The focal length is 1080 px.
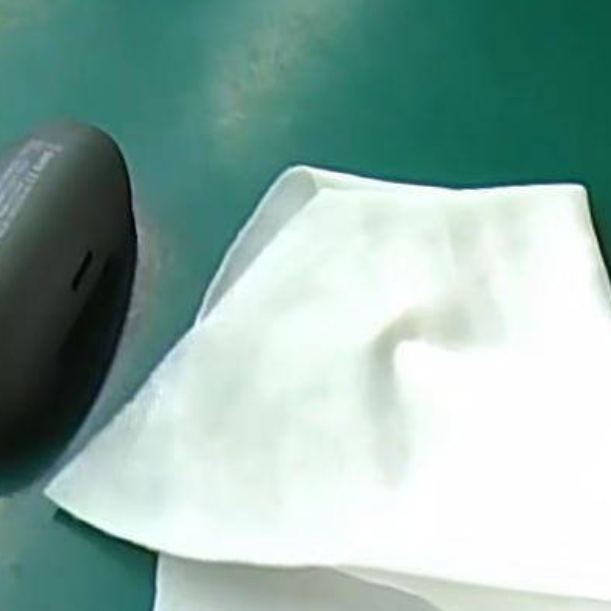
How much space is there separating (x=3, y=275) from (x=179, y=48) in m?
0.106

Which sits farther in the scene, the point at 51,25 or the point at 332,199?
the point at 51,25

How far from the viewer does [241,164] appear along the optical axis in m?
0.257

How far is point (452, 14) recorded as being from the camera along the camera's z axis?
26.8 centimetres

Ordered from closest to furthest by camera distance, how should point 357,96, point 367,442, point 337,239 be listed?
point 367,442 → point 337,239 → point 357,96

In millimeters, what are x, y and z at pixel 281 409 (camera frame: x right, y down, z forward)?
(-4, 18, 193)

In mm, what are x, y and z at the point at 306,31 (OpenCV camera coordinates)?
(0, -68, 264)

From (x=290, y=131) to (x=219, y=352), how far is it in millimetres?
77

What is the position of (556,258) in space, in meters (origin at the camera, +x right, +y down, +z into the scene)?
(0.048, -0.009, 0.210)

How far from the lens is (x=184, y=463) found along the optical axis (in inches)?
7.31

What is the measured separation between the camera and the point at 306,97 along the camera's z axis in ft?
0.846

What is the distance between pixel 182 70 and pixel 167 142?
0.065 feet

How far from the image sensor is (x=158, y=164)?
25.6cm

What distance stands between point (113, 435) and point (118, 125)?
0.094m

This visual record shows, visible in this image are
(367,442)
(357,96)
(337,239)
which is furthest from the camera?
(357,96)

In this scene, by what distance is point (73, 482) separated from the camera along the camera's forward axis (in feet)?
0.597

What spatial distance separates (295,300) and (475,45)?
9.4 cm

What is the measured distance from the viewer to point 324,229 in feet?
0.692

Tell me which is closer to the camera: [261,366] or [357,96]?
[261,366]

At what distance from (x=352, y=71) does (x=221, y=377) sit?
9.8 cm

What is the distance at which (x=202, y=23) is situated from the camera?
0.268m

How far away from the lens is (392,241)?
21.1 cm

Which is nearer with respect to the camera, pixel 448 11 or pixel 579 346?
pixel 579 346
